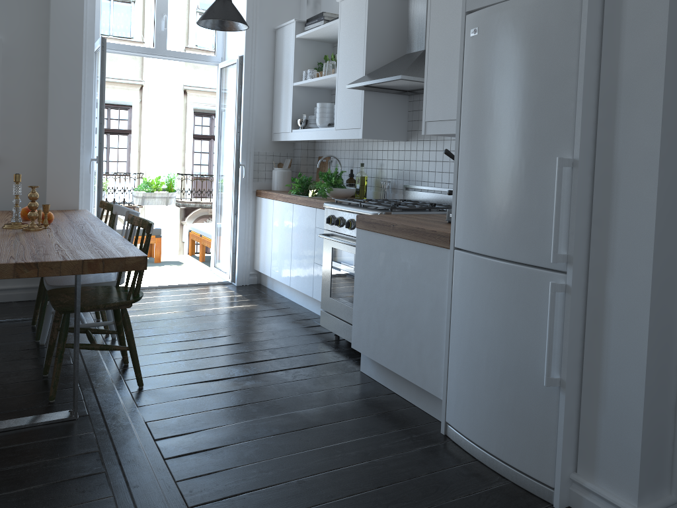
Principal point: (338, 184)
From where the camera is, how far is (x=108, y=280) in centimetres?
329

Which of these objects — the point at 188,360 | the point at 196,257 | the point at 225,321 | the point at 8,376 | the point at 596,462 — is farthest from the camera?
the point at 196,257

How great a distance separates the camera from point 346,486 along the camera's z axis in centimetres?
209

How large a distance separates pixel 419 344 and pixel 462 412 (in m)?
0.38

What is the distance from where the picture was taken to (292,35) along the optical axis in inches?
198

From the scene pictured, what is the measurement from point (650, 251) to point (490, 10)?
3.56ft

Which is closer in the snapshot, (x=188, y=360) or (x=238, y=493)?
(x=238, y=493)

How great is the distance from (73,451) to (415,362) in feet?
4.83

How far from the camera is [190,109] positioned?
43.7ft

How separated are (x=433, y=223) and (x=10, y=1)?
3.60 metres

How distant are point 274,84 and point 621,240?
155 inches

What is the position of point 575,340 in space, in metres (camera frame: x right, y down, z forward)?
(0.81, 0.53, 1.99)

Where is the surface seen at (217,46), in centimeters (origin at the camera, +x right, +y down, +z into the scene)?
(-116, -132, 559)

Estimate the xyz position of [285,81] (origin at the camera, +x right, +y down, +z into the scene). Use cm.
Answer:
(-46, -91, 514)

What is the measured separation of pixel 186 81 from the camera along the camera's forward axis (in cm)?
1326

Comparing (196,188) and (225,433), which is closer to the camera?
(225,433)

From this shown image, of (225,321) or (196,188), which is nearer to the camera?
(225,321)

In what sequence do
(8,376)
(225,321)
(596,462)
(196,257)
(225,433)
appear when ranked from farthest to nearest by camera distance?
1. (196,257)
2. (225,321)
3. (8,376)
4. (225,433)
5. (596,462)

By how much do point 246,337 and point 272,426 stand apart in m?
1.29

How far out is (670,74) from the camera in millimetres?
1791

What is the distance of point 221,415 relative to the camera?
2620 mm

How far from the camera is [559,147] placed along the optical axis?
2012 mm

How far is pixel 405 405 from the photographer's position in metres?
2.82
